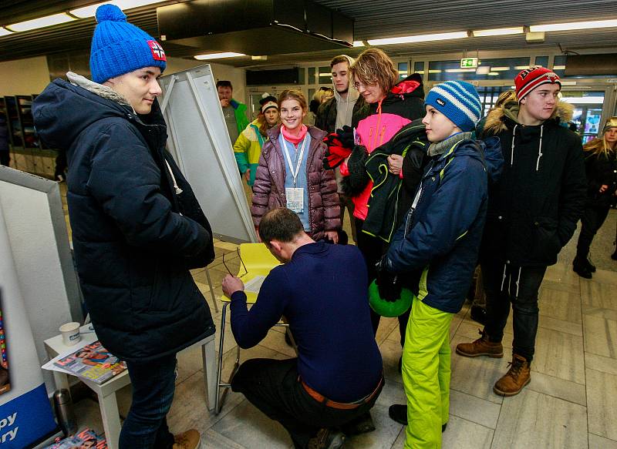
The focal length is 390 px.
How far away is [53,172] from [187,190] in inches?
402

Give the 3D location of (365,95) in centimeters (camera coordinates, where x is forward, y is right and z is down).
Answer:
(212, 31, -70)

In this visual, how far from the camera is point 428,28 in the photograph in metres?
6.12

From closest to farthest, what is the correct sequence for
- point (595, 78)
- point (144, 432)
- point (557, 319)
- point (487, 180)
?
point (144, 432) < point (487, 180) < point (557, 319) < point (595, 78)

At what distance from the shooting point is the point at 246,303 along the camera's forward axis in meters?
1.65

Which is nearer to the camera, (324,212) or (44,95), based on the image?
(44,95)

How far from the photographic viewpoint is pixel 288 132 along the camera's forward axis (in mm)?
2404

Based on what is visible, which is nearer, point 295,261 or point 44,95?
point 44,95

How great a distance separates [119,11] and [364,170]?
1202mm

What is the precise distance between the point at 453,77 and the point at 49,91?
1009 cm

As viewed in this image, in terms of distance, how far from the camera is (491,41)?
7371mm

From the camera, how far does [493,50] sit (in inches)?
333

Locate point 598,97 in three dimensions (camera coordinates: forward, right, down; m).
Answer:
(8.09, 5.98, -2.62)

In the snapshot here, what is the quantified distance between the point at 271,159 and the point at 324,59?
882cm

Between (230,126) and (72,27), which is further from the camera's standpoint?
(72,27)

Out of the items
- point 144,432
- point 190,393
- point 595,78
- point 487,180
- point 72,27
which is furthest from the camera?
point 595,78

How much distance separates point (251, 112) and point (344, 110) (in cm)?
1007

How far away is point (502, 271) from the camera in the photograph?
6.97ft

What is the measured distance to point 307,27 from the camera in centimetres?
471

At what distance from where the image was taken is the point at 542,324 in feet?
9.49

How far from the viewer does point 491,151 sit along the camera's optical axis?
1639mm

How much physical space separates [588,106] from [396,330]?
27.1 feet

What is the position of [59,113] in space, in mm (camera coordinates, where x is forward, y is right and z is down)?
(1087, -691, -307)
